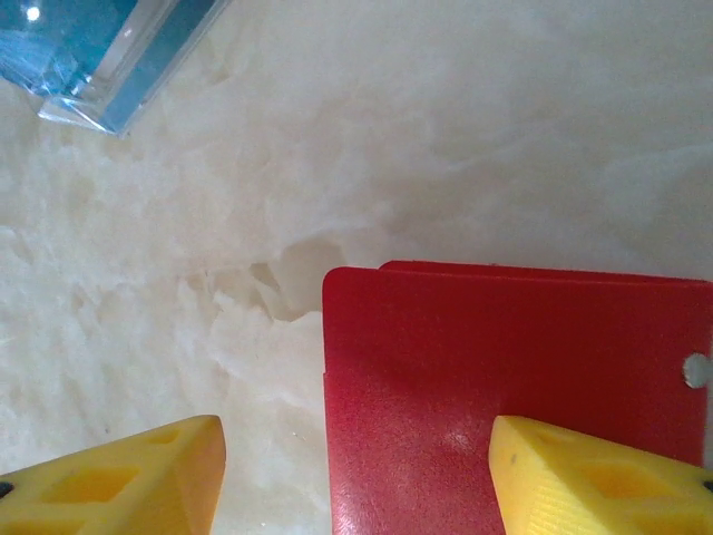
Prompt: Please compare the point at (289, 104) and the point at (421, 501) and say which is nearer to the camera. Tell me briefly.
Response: It looks like the point at (421, 501) is nearer.

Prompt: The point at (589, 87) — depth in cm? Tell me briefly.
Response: 9.3 centimetres.

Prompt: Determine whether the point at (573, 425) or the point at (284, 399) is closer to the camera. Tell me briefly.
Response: The point at (573, 425), by the look of it.

